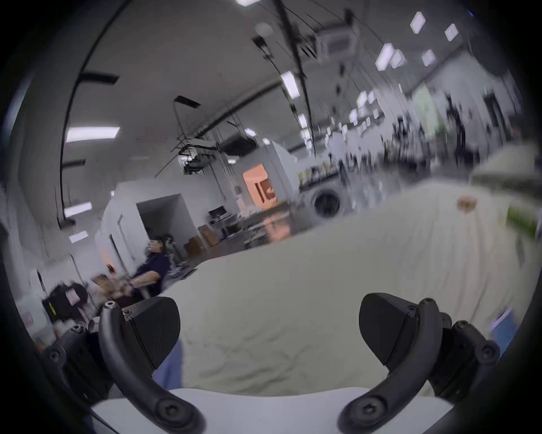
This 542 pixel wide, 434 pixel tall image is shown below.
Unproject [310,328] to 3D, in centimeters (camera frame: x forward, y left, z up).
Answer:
(32.9, -9.6, -27.4)

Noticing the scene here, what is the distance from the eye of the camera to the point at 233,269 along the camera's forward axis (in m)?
0.95

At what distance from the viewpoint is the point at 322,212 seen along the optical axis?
7.102 feet

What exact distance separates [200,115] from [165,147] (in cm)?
233.2

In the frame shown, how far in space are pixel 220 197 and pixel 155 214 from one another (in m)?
3.08

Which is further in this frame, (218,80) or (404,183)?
(218,80)

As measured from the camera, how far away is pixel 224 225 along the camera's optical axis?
639.6 cm

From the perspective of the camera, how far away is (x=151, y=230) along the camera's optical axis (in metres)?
5.99

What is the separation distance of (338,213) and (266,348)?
6.704 ft

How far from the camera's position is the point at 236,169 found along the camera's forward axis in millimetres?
7494

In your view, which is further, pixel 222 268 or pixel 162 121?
pixel 162 121

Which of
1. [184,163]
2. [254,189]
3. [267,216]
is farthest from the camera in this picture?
[254,189]

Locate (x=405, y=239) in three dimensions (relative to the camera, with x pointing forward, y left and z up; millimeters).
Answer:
(441, -480, -80)

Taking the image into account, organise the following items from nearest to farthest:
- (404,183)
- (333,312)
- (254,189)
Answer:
(333,312)
(404,183)
(254,189)

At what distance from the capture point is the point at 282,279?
2.022 ft

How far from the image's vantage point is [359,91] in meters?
5.66

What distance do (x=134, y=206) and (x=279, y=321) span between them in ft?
17.40

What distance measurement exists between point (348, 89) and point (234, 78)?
5.78m

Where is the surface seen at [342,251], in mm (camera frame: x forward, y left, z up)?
(616, -296, -141)

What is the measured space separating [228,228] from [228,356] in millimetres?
6319

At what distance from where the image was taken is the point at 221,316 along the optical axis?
0.51m

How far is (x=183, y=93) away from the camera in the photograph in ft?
12.34

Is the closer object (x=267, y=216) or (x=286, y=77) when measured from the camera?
(x=267, y=216)
